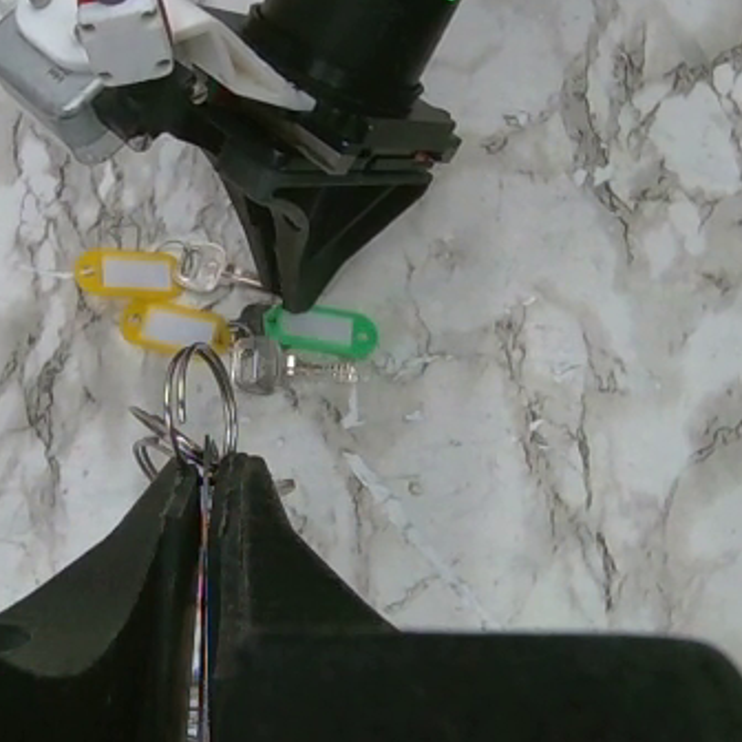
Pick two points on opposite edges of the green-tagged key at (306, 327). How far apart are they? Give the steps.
Actual size ~ 4.8 cm
Edge pixels: (265, 320), (376, 339)
Apparent size = sqrt((376 - 265)**2 + (339 - 320)**2) = 113 px
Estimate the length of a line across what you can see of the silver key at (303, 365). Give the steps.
Actual size ~ 5.2 cm
Edge pixels: (230, 365), (354, 365)
Apparent size = 354 - 230 = 124 px
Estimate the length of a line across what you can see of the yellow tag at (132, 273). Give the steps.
Actual size ~ 4.2 cm
Edge pixels: (76, 273), (173, 273)
Apparent size = 173 - 76 = 97 px
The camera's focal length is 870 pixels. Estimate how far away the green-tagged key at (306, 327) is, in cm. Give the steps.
Distance = focal length * actual size / apparent size = 870 * 4.8 / 113 = 37.0 cm
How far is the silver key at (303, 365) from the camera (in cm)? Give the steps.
Distance = focal length * actual size / apparent size = 870 * 5.2 / 124 = 36.5 cm
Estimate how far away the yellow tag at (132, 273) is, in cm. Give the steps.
Distance = focal length * actual size / apparent size = 870 * 4.2 / 97 = 37.7 cm
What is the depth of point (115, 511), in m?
0.352
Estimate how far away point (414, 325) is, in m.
0.373
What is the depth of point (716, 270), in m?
0.379
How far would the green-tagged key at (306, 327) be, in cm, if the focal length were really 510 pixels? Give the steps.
Distance = focal length * actual size / apparent size = 510 * 4.8 / 113 = 21.7 cm
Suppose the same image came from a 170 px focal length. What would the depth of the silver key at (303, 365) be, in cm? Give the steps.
Distance = focal length * actual size / apparent size = 170 * 5.2 / 124 = 7.1 cm
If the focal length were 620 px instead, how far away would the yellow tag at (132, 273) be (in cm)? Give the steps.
Distance = focal length * actual size / apparent size = 620 * 4.2 / 97 = 26.8 cm
